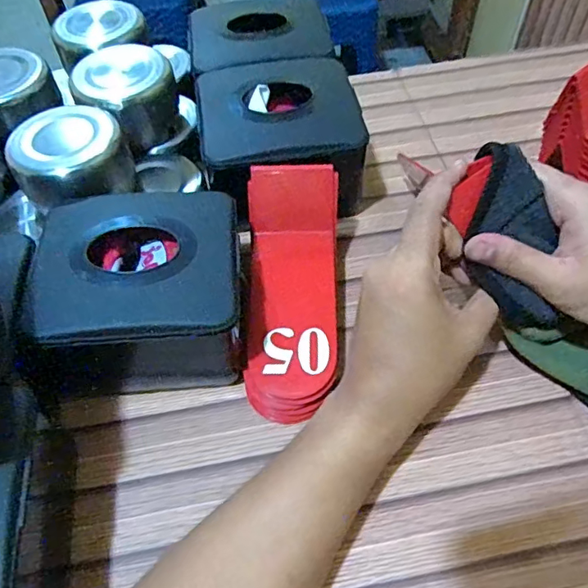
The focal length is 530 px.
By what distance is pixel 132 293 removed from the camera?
1.070ft

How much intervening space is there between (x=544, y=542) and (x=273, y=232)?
0.27 metres

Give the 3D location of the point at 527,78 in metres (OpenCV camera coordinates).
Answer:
(0.249, -0.230, 0.562)

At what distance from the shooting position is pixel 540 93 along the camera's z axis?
553 millimetres

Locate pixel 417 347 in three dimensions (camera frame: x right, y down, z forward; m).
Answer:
(0.070, 0.031, 0.301)

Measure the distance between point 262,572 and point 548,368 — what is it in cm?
22.6

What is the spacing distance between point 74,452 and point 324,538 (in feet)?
0.56

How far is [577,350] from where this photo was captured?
34.8cm

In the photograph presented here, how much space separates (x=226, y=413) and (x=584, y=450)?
235 millimetres

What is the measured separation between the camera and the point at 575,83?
1.332 ft

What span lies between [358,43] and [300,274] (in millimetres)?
1046

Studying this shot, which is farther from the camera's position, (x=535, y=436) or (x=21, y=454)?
(x=535, y=436)

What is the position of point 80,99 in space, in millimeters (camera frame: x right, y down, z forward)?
(-171, -155, 421)

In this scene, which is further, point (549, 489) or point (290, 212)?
point (290, 212)

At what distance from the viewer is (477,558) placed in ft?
1.00

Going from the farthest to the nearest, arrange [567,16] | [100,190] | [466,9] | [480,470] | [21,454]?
[466,9] > [567,16] > [100,190] > [480,470] > [21,454]

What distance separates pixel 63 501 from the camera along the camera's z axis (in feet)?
1.04

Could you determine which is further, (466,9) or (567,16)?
(466,9)

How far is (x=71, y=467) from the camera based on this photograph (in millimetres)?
329

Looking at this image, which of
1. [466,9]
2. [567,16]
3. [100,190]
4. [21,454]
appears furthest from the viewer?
[466,9]

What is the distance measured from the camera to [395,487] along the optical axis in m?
0.33

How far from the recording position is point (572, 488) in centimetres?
32.5
